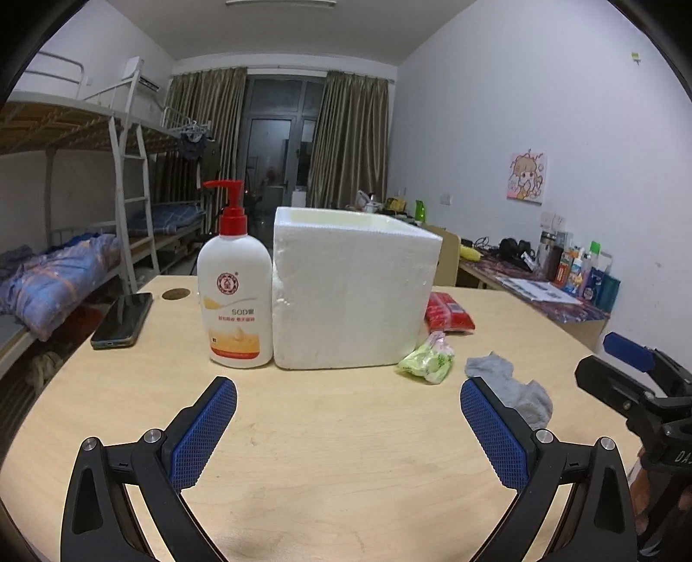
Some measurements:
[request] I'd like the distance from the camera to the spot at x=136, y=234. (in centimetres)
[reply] I'd say 216.1 centimetres.
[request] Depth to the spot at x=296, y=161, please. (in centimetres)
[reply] The camera is 336.6 centimetres from the spot at x=296, y=161.
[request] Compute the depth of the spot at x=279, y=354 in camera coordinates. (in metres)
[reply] 0.278 metres, roughly.
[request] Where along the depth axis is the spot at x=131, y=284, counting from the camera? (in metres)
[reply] The camera is 1.264 metres from the spot at x=131, y=284.
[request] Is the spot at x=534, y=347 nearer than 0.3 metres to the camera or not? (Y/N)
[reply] N
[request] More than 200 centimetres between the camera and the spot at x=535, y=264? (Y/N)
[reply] N
